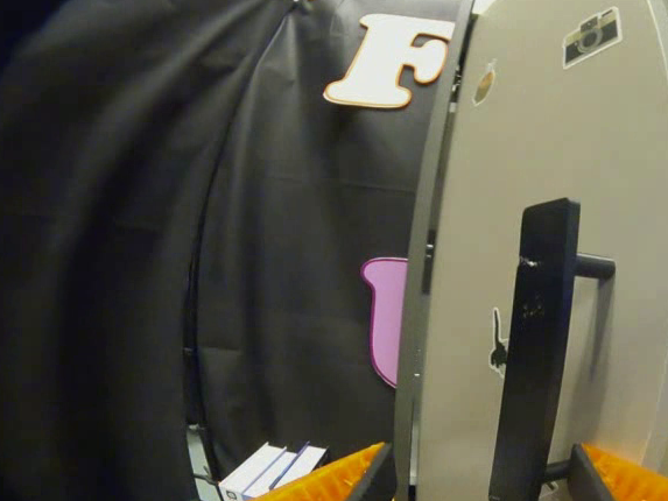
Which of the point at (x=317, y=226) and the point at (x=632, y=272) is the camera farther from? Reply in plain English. It would be the point at (x=317, y=226).
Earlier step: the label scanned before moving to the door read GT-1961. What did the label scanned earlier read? GT-1961
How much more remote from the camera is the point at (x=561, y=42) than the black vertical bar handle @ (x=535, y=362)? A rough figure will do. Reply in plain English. Around 2 inches, I think.
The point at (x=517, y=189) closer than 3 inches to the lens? no
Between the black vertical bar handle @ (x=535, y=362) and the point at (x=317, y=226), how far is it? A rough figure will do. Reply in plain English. Roughly 24 inches.
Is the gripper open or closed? Open
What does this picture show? A robot gripper with orange fingers is near a pale door or panel with a black bar handle and stickers, with large cut-out letters on a black backdrop behind it.
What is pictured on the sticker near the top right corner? A camera
